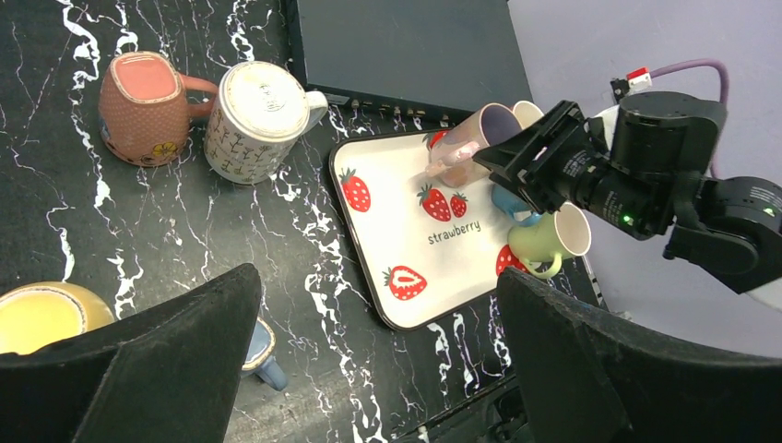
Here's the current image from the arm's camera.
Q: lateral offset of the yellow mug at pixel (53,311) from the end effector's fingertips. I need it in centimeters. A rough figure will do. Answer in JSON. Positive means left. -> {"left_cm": 22}
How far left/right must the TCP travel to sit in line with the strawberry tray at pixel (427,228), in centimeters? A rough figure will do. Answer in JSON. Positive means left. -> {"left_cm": -7}
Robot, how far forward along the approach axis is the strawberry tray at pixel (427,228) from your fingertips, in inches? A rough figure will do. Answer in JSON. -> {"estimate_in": 11}
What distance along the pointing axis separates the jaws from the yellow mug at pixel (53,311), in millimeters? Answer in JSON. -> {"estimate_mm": 42}
